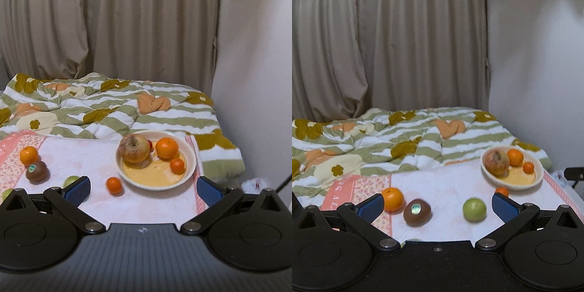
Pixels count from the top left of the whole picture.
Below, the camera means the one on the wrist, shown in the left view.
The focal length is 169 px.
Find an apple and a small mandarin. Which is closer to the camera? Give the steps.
Apple: pixel (133, 148), depth ≈ 38.4 cm
Small mandarin: pixel (113, 185), depth ≈ 33.8 cm
Depths: 33.8 < 38.4
Closer to the camera: small mandarin
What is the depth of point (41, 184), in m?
0.35
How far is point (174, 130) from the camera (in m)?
0.81
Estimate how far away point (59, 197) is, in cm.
7.9
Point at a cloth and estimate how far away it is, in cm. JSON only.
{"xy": [86, 157], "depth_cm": 43.4}
